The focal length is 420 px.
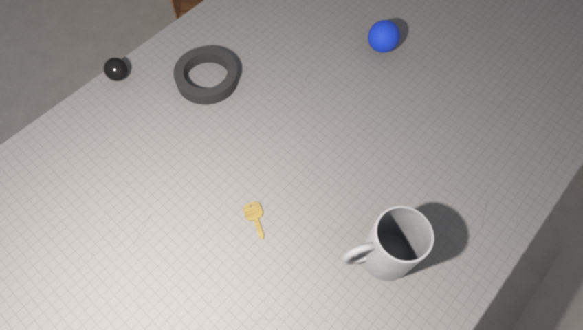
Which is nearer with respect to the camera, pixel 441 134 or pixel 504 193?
pixel 504 193

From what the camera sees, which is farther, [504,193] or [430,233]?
[504,193]

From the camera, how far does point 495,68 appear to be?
0.770 m

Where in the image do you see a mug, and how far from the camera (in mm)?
(397, 240), 618 mm

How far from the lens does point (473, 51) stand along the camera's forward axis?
788 mm

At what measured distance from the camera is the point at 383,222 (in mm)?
577

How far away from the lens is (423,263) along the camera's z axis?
0.608m

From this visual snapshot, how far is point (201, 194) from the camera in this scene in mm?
650

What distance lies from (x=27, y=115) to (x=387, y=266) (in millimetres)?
1630

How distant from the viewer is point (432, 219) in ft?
2.092

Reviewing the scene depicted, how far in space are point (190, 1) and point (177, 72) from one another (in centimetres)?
92.2

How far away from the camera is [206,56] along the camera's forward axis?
2.460 ft

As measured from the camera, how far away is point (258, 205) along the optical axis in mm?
640

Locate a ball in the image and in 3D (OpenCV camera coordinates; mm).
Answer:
(383, 36), at (161, -225, 736)

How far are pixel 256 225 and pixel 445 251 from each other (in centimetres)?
27.8

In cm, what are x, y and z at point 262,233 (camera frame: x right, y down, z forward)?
(-4.2, 10.1, 62.1)

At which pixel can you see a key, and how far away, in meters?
[254, 216], 0.632 meters

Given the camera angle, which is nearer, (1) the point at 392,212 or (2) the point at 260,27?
(1) the point at 392,212

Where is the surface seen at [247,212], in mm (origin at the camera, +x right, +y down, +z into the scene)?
(-67, 71, 635)

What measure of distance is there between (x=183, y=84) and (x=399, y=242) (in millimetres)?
432
